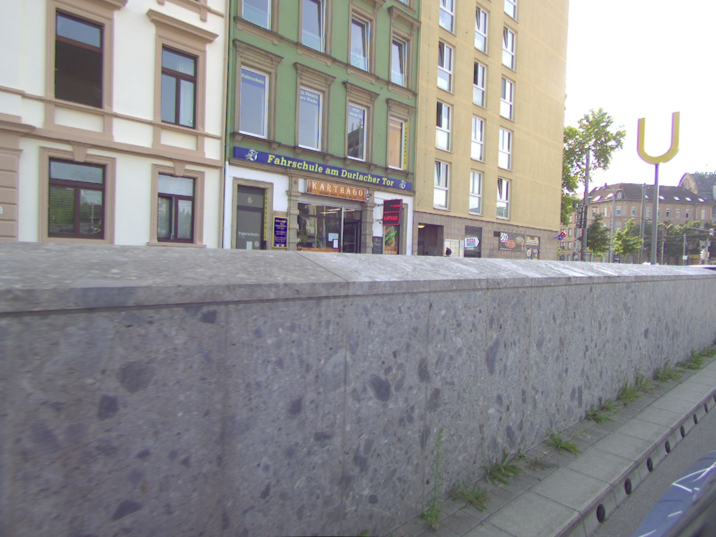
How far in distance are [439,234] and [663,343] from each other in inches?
642

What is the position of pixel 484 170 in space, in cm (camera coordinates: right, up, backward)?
(662, 498, -2380)

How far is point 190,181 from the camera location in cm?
1315

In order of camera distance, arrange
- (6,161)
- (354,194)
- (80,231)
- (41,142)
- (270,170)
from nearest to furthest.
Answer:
(6,161)
(41,142)
(80,231)
(270,170)
(354,194)

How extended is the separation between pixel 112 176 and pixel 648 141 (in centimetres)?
1285

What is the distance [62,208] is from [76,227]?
538mm

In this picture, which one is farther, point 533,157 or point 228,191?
point 533,157

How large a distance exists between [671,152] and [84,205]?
1364cm

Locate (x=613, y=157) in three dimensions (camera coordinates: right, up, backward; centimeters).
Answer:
(2572, 1084, -4656)

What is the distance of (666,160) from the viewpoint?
32.1 ft

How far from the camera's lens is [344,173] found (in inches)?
661

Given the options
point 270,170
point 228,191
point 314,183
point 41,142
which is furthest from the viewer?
point 314,183

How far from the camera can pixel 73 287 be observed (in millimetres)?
1349

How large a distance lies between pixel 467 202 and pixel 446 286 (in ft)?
68.7

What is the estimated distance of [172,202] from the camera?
42.1ft

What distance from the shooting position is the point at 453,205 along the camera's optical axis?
21780 mm

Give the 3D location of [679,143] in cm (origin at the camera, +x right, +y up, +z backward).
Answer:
(663, 249, -963)

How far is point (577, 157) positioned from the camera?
4456cm

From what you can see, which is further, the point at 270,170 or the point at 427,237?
the point at 427,237

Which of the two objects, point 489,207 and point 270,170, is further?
point 489,207

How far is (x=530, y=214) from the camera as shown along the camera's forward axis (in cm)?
2739

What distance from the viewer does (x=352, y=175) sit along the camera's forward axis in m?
17.1

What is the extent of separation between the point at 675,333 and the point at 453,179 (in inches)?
645
